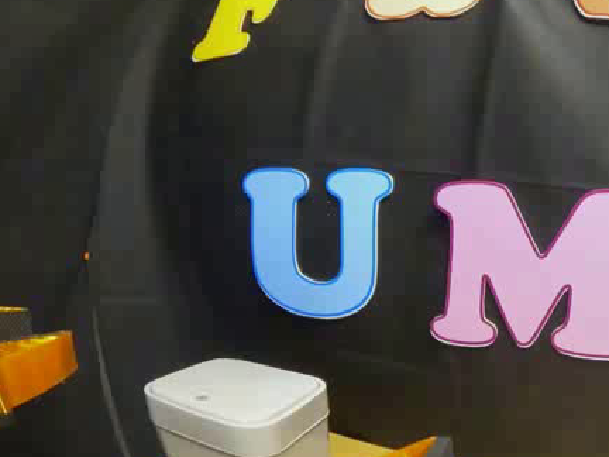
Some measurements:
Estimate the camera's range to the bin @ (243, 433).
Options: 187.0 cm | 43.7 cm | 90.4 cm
43.7 cm
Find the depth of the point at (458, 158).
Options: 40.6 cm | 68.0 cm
68.0 cm
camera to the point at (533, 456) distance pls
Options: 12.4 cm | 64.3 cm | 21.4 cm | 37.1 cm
64.3 cm
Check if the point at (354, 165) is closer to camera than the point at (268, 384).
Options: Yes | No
No
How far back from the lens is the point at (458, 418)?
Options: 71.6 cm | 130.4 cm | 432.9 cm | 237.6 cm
71.6 cm
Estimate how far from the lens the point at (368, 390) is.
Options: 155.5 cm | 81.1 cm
81.1 cm
